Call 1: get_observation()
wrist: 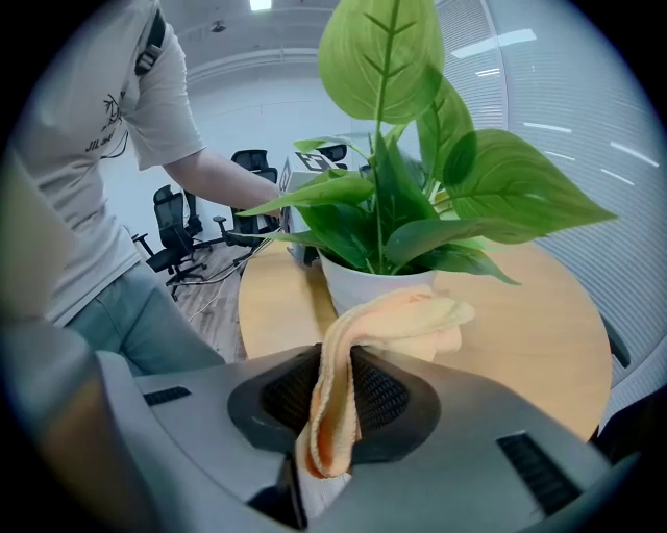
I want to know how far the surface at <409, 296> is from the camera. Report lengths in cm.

11.8cm.

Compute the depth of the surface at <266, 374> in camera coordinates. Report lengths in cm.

6.1cm.

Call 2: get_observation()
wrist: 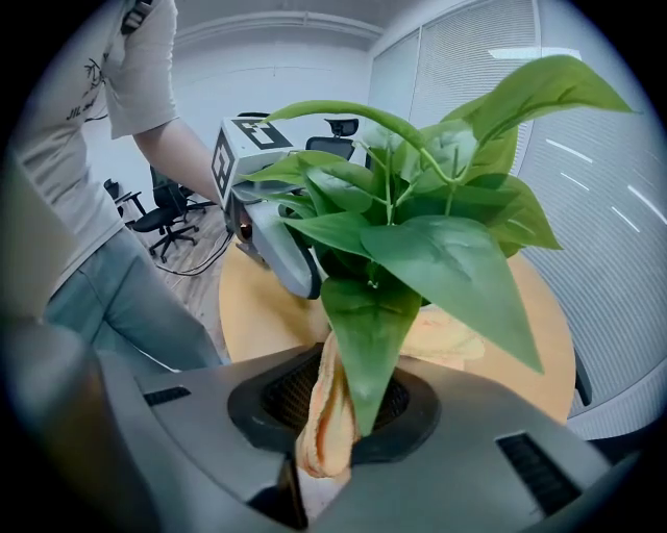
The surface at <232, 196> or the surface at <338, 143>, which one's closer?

The surface at <232, 196>.

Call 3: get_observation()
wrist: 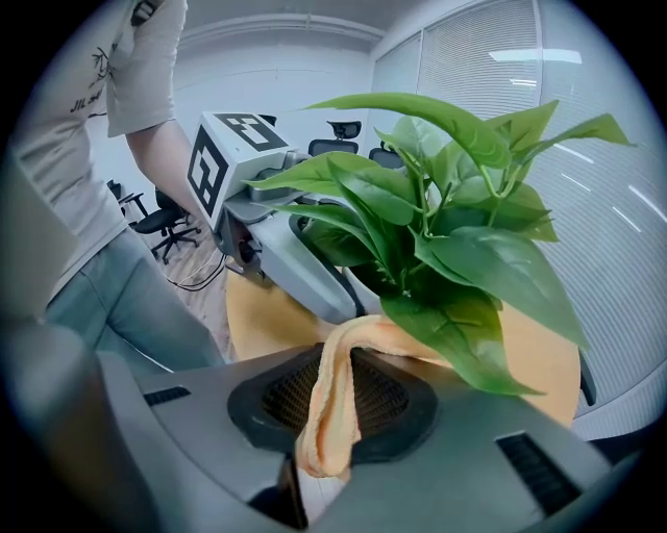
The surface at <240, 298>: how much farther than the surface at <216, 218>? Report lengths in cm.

7.9cm.

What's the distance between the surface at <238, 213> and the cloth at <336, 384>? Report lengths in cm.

13.4cm.

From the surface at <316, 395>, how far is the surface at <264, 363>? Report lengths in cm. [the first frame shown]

5.2cm.

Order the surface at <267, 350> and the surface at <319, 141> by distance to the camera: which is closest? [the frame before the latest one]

The surface at <267, 350>.

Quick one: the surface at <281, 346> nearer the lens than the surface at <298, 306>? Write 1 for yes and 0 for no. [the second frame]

1

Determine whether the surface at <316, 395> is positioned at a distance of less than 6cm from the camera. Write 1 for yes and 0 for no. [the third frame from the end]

0

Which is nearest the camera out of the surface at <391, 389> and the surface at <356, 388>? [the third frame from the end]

The surface at <391, 389>.

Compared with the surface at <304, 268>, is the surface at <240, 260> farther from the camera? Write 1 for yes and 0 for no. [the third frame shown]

1

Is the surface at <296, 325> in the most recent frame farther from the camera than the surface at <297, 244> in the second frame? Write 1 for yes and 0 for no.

1

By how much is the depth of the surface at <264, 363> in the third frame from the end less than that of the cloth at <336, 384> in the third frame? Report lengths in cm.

2.2cm.

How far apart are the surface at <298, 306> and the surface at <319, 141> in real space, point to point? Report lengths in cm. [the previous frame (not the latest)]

156.2cm.

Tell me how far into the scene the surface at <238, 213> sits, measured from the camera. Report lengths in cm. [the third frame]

9.4cm.

